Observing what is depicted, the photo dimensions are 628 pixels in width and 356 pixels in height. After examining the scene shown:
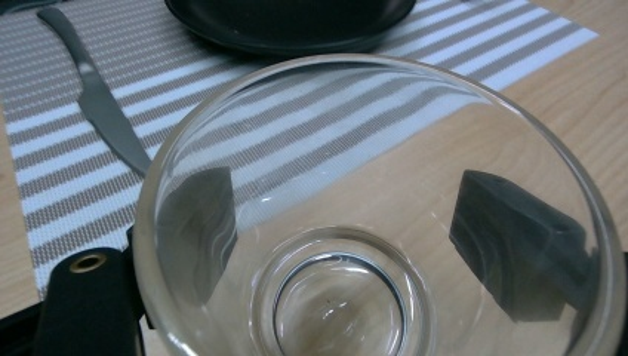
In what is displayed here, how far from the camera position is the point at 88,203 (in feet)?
0.562

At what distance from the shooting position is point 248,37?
0.807 feet

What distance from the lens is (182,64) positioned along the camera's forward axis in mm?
244

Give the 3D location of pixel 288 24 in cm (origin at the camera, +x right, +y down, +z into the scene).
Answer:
(-2.1, -12.9, 27.0)

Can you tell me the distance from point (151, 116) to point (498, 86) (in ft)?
0.814

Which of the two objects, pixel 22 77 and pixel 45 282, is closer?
pixel 45 282

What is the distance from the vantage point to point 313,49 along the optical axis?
0.754 ft

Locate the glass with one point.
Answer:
(333,67)

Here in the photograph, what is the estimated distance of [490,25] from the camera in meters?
0.288

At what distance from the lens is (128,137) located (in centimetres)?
19.6

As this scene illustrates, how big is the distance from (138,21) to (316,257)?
26.5cm

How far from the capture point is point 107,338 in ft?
0.150

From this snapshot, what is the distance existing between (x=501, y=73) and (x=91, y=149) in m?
0.294

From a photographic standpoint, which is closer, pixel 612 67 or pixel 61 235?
pixel 61 235

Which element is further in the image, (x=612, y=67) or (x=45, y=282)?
(x=612, y=67)

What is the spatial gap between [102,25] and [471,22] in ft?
1.069

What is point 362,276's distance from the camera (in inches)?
5.51

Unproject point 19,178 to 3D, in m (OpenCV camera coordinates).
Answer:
(-0.165, 0.001, 0.180)
